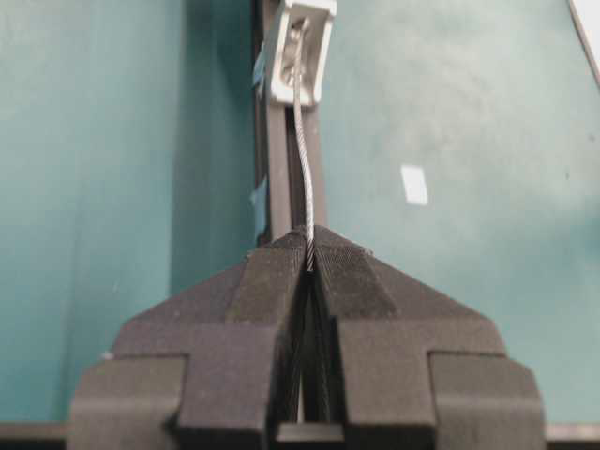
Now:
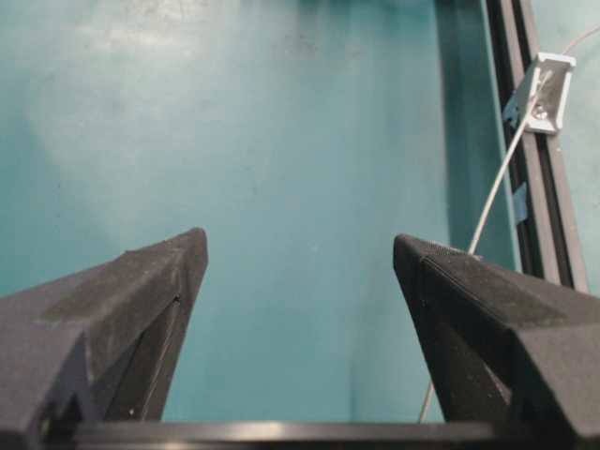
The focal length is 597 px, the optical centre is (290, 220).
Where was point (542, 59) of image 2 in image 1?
[289, 3]
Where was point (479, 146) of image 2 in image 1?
[227, 117]
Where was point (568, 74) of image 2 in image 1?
[328, 25]
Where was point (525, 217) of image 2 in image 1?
[264, 226]
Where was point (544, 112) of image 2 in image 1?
[298, 78]
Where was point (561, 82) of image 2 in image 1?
[319, 36]
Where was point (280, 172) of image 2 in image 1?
out of view
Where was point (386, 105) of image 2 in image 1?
[99, 55]
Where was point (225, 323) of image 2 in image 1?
out of view
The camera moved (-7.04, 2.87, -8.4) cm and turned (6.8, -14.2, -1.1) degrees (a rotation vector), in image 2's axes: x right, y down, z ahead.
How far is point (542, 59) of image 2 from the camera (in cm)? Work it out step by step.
Same point in image 1: (289, 3)
Lens distortion: small
Without the rotation = (289, 3) rotated by (-6.8, 14.2, 1.1) degrees = (441, 77)
Shift in x = 441 − 542 = -101 px
Pixels from centre = 441 − 290 = 151 px
Depth = (focal length × move right − pixels from centre × move ahead) / shift = (597 × (-7.04) − 151 × (-8.4)) / (-101) = (-4202.88 − (-1268.4)) / (-101) = -2934.48 / (-101) = 29.1 cm
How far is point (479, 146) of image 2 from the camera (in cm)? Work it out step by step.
Same point in image 1: (227, 117)
Lens distortion: small
Without the rotation = (227, 117) rotated by (-6.8, 14.2, 1.1) degrees = (377, 189)
Shift in x = 377 − 479 = -102 px
Pixels from centre = 377 − 290 = 87 px
Depth = (focal length × move right − pixels from centre × move ahead) / shift = (597 × (-7.04) − 87 × (-8.4)) / (-102) = (-4202.88 − (-730.8)) / (-102) = -3472.08 / (-102) = 34.0 cm
